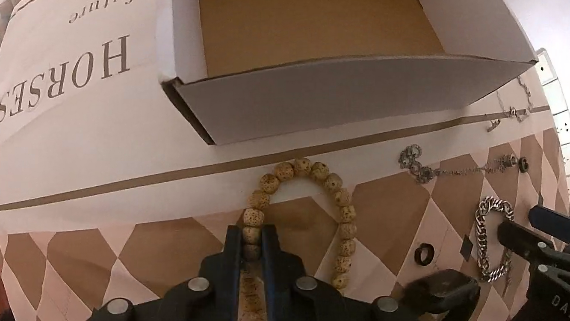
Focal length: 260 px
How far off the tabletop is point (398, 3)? 0 mm
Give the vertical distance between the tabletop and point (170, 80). 71 mm
